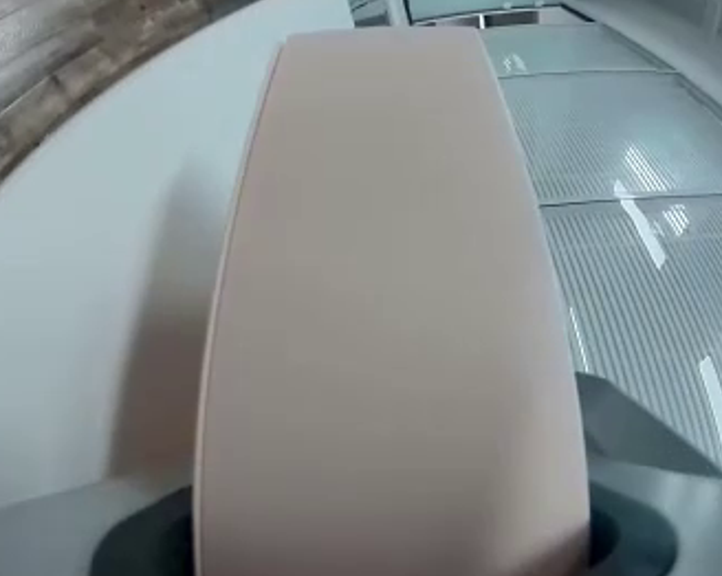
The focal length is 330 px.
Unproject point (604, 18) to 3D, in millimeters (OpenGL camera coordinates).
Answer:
(2040, 2356, -1945)

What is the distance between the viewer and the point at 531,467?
0.195 ft

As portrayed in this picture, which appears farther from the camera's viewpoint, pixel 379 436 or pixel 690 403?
pixel 690 403

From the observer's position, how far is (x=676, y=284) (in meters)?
0.678

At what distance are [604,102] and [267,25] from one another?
1768mm

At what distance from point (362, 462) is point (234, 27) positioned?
0.753ft

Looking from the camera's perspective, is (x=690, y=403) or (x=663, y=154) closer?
(x=690, y=403)

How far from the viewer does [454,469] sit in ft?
0.201

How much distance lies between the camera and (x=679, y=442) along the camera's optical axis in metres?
0.076

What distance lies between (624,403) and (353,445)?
9.9cm

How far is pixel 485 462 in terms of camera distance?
6.1 centimetres

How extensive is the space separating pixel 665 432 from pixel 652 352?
799 mm

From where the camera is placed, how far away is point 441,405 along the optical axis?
6.7 cm

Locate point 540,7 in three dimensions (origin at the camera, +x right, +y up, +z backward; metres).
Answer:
(1.786, 2.924, -2.521)

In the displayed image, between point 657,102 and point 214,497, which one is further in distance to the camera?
point 657,102

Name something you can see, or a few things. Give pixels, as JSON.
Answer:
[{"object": "board", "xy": [381, 280]}]

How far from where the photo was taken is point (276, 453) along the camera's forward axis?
0.217 feet

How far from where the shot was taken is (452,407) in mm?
66
